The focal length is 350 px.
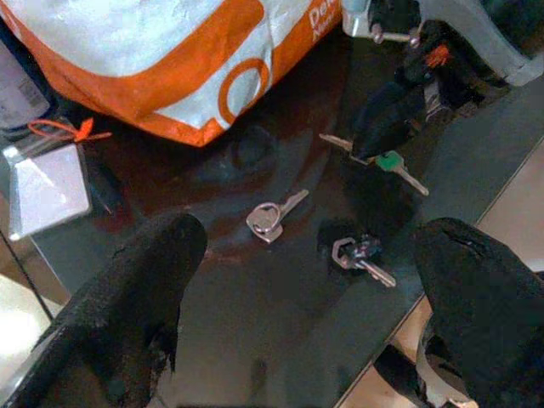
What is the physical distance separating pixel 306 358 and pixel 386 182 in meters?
0.141

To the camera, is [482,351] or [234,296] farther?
[234,296]

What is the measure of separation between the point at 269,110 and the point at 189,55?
3.82 inches

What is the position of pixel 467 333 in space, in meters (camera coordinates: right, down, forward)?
(0.043, 0.028, 0.075)

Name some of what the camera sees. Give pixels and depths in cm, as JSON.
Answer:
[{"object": "black-headed key", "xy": [361, 252], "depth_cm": 22.6}, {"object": "silver key", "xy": [269, 218], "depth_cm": 25.0}]

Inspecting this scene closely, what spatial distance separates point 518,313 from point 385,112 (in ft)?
0.533

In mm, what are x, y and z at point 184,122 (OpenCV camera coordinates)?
(-71, -66, 276)

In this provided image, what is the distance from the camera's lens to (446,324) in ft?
0.271

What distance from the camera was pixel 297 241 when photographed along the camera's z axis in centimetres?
24.5

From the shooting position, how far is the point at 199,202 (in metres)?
0.269

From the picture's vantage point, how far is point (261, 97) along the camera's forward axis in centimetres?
32.7

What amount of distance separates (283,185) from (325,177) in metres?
0.033

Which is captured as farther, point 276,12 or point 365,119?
point 276,12

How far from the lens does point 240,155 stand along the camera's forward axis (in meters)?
0.291

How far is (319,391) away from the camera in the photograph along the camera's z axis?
0.659 ft

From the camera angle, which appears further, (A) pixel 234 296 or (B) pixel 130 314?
(A) pixel 234 296

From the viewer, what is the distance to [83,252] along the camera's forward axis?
9.89 inches

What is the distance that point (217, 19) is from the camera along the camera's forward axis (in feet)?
0.761
